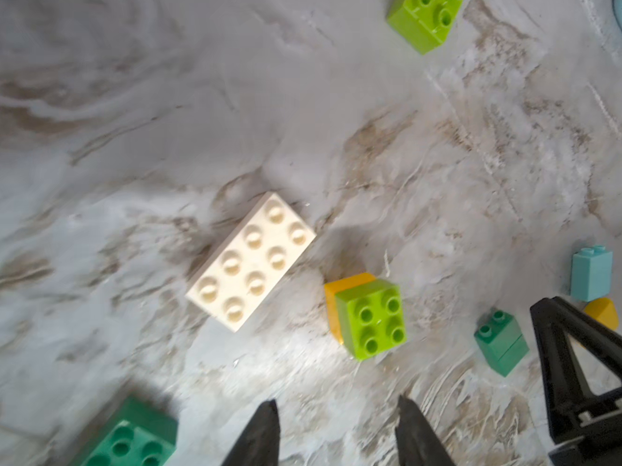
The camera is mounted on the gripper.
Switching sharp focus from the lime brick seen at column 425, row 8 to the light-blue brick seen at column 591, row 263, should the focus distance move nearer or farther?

farther

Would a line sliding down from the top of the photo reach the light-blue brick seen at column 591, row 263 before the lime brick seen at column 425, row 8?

no

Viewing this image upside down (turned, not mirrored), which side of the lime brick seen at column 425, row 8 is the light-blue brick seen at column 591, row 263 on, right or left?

left

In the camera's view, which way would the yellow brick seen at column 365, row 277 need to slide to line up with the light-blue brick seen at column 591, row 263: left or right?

right

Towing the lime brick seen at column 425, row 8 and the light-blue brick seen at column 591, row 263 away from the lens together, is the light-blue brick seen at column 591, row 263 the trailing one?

no

